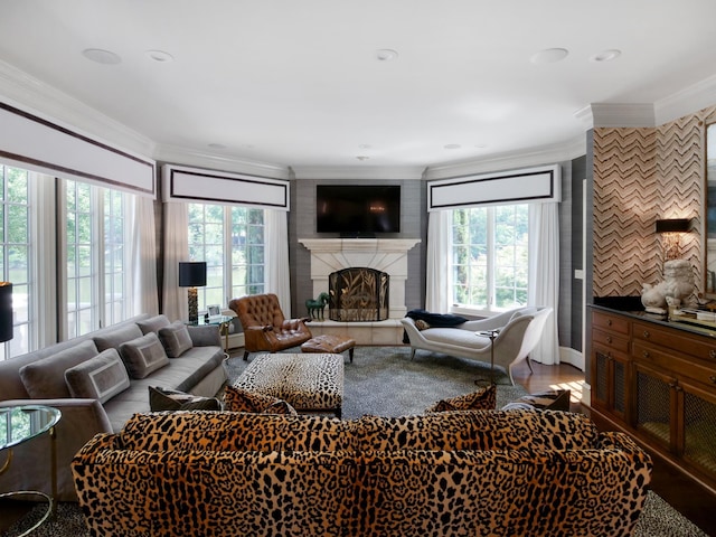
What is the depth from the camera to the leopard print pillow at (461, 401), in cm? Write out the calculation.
Opposite edges: (426, 410), (495, 406)
True span across the view ≈ 27.8 cm
Span in pixels = √((495 - 426)² + (410 - 406)²) = 69 px
Focal length ≈ 420 px
Depth = focal length × true span / span in pixels = 420 × 27.8 / 69 = 169.2 cm
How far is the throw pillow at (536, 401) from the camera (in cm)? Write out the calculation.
Opposite edges: (502, 408), (569, 409)
True span across the view ≈ 27.5 cm
Span in pixels = √((569 - 502)² + (409 - 408)²) = 67 px
Depth = focal length × true span / span in pixels = 420 × 27.5 / 67 = 172.4 cm
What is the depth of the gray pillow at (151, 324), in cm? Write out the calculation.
Opposite edges: (139, 328), (168, 320)
True span across the view ≈ 28.5 cm
Span in pixels = √((168 - 139)² + (328 - 320)²) = 30 px
Depth = focal length × true span / span in pixels = 420 × 28.5 / 30 = 399.0 cm
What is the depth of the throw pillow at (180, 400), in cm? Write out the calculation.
Opposite edges: (148, 400), (219, 401)
True span across the view ≈ 30.5 cm
Span in pixels = √((219 - 148)² + (401 - 400)²) = 71 px
Depth = focal length × true span / span in pixels = 420 × 30.5 / 71 = 180.4 cm
